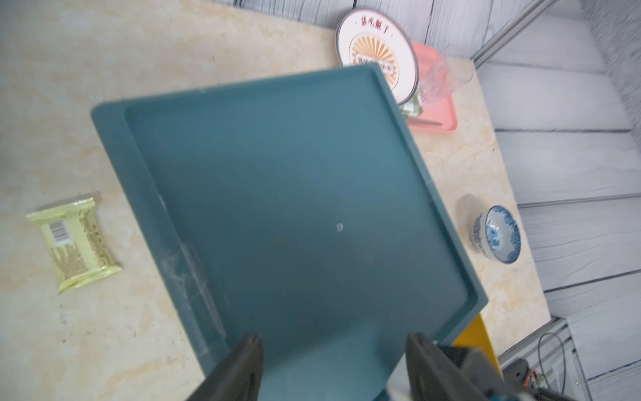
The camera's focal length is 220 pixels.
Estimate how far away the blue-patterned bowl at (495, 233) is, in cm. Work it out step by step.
Real size ~ 12.4 cm
Edge pixels: (479, 215), (518, 255)
Apparent size = sqrt((518 - 479)**2 + (255 - 215)**2) = 56 px
Depth = focal length * real size / apparent size = 220 * 12.4 / 56 = 48.7 cm
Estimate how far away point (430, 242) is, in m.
0.168
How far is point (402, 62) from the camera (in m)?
0.494
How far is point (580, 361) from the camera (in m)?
0.567
